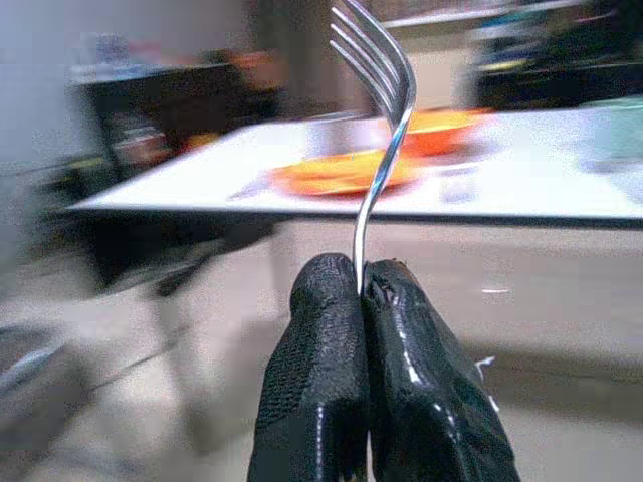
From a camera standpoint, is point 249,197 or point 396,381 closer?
point 396,381

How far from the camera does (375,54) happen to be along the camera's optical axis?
0.384 ft

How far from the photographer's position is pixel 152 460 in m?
0.915

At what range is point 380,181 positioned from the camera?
11.0cm

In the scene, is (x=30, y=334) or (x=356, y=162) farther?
(x=30, y=334)

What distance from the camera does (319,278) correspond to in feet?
0.269

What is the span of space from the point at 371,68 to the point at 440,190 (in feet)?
1.512

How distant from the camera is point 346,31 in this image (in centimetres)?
12.5

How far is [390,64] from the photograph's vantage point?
0.373 ft

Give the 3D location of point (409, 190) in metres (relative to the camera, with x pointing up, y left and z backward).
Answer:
(0.076, -0.120, -0.566)

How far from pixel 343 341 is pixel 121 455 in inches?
43.12

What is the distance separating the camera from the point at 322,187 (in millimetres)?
577

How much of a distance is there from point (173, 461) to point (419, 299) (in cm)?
102.0

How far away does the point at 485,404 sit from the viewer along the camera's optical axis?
0.197 ft

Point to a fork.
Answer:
[401,110]

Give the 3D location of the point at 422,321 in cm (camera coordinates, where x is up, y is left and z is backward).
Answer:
(-1.3, -1.7, -6.9)

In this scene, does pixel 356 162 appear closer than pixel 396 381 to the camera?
No

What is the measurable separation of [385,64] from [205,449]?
3.297 feet
